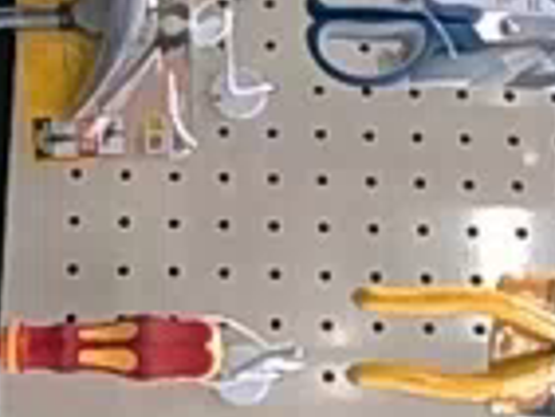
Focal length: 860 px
In this image, the depth of pixel column 501, row 9 is roughly 49cm.
The estimated depth of pixel column 497, row 13 from the camera is 48cm.
Pixel column 301, row 352 appears at a camera distance of 49cm.
